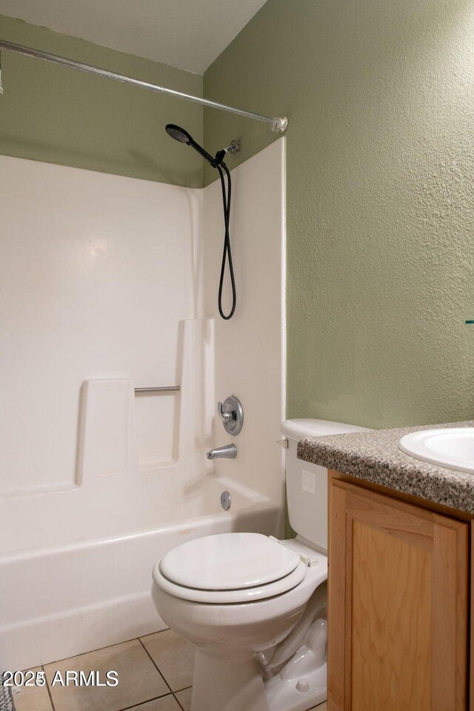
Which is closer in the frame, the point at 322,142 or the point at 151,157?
the point at 322,142

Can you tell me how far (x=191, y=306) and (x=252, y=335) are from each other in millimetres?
550

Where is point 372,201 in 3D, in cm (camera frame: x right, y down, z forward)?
(43, -49, 157)

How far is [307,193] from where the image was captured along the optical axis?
6.17 ft

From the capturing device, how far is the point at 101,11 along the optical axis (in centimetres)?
215

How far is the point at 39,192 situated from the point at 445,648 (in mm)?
2275

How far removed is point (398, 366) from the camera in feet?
4.84

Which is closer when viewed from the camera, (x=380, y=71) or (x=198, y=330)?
(x=380, y=71)

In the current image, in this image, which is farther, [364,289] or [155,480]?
[155,480]

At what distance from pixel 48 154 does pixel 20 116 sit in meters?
0.19

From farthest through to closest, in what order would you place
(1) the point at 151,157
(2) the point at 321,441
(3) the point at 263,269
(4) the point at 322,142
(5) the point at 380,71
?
(1) the point at 151,157 > (3) the point at 263,269 > (4) the point at 322,142 > (5) the point at 380,71 > (2) the point at 321,441

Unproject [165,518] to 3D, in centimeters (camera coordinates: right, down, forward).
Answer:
(-34, 78, 236)

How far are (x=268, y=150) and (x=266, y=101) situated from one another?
235mm

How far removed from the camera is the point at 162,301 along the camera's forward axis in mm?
2535

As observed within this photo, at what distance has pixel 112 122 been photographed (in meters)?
2.42

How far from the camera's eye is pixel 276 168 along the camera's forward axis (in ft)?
6.65

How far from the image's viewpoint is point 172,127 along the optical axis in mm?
1997

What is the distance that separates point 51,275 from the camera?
89.1 inches

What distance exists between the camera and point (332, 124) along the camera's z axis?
174cm

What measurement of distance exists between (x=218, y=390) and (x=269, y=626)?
1392 millimetres

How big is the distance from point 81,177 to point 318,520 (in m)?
1.86

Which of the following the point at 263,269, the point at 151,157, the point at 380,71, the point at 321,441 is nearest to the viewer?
the point at 321,441

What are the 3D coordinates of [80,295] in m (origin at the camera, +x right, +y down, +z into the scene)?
(-0.74, -0.29, 2.32)
